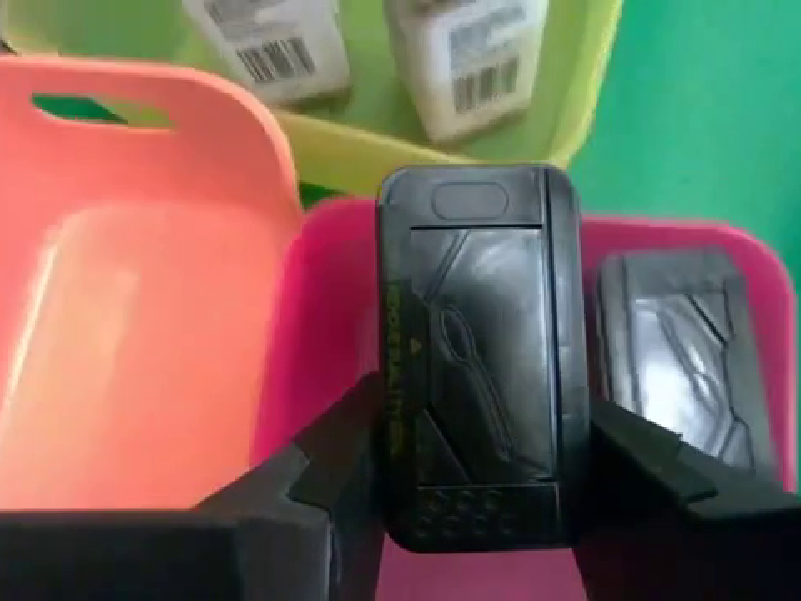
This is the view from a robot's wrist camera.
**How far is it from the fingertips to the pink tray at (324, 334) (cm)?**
approx. 6.9 cm

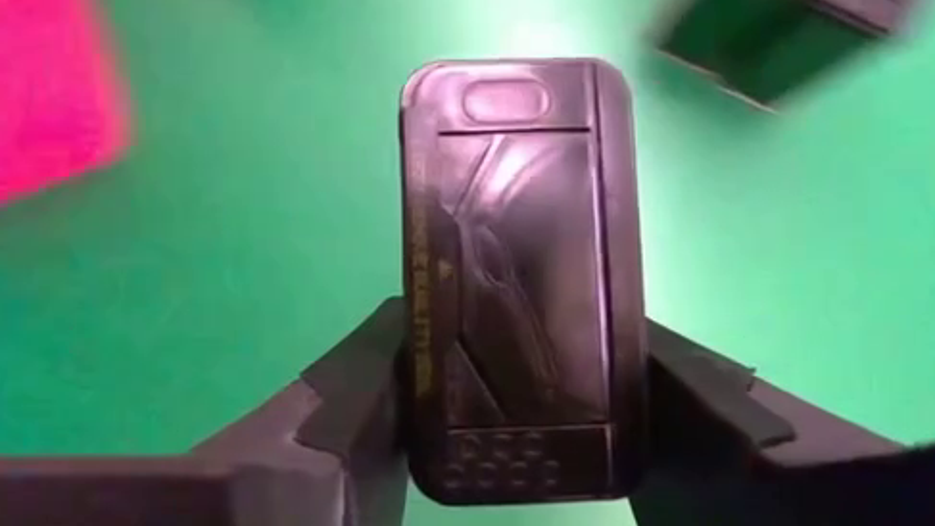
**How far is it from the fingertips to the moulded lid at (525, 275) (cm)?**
approx. 3.0 cm

